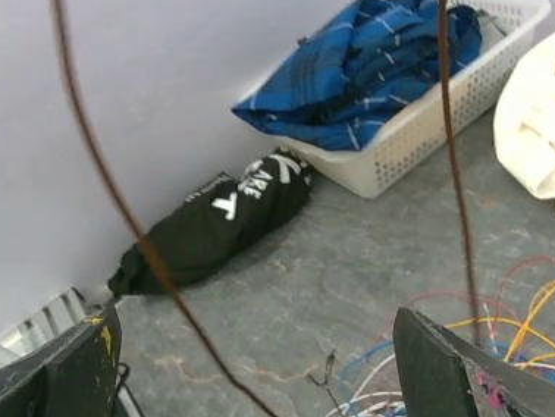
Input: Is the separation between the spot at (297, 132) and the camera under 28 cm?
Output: Nope.
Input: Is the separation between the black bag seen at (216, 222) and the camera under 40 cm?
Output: Nope.
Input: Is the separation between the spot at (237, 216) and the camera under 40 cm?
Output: Nope.
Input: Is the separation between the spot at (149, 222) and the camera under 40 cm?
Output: Nope.
